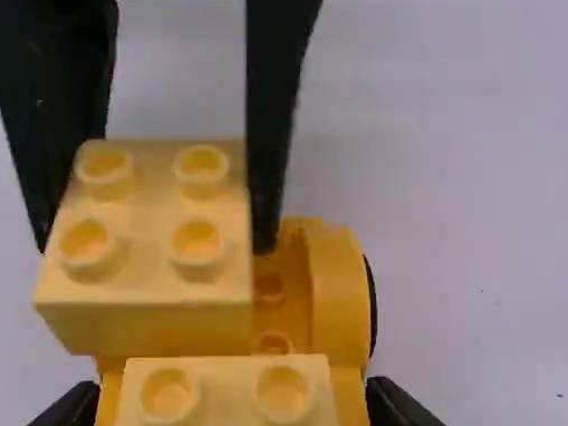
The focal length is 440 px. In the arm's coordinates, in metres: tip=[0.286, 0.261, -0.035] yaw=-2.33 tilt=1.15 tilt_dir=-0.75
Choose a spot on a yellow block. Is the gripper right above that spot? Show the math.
Yellow block: pixel (147, 276)
Going straight down, the gripper lands at: (237, 405)
Gap right in the image ≈ -0.012 m
Gap up in the image ≈ 0.004 m
Image right, in the arm's axes = (cos(yaw), sin(yaw)) = (cos(-2.33), sin(-2.33)) = (-0.688, -0.725)
Image up, in the arm's axes = (-sin(yaw), cos(yaw)) = (0.725, -0.688)
Move = gap right * image right + gap up * image up = -0.012 * (-0.688, -0.725) + 0.004 * (0.725, -0.688) = (0.011, 0.006) m
Target = tip + move = (0.286, 0.261) + (0.011, 0.006) = (0.297, 0.267) m
Distance to move = sqrt(0.011^2 + 0.006^2) = 0.013 m
Lined up (within 0.02 m)? 0.013 < 0.02, so yes
